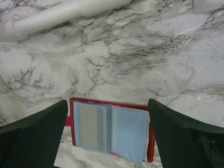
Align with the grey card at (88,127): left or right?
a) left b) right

a

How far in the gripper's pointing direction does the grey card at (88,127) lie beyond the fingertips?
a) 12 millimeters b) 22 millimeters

b

